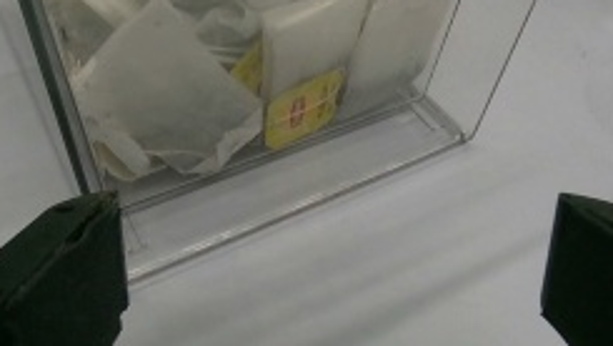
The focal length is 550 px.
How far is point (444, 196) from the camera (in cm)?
21.4
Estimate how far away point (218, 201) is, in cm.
20.4
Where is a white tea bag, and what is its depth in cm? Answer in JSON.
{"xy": [409, 11], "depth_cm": 19.3}
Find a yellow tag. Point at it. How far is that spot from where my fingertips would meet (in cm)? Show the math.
Where the fingertips would meet: at (329, 227), depth ≈ 11.4 cm
Yellow tag: at (303, 109), depth ≈ 20.2 cm
Ahead = object depth - fingertip depth = 20.2 - 11.4 = 8.8 cm
Right of the fingertips ≈ -0.2 cm
Down from the fingertips ≈ -3.8 cm
Total distance = √(ahead² + right² + down²) = √(8.8² + (-0.2)² + (-3.8)²) = 9.6 cm
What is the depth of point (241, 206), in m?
0.203
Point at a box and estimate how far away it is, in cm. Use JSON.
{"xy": [266, 33], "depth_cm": 16.9}
